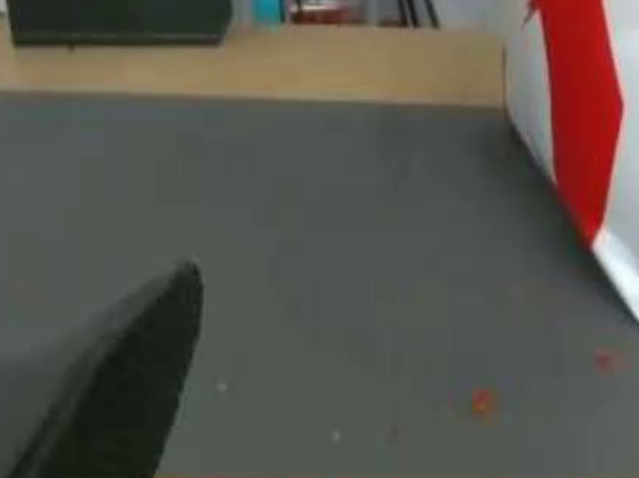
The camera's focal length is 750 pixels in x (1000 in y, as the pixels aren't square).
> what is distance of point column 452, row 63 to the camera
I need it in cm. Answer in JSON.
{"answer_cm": 69.8}
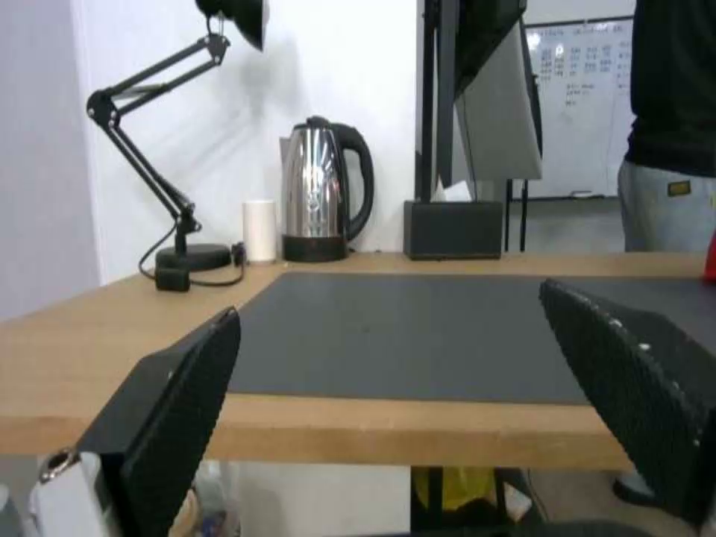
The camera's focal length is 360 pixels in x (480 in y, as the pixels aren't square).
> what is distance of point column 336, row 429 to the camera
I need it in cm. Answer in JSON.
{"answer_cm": 22.6}
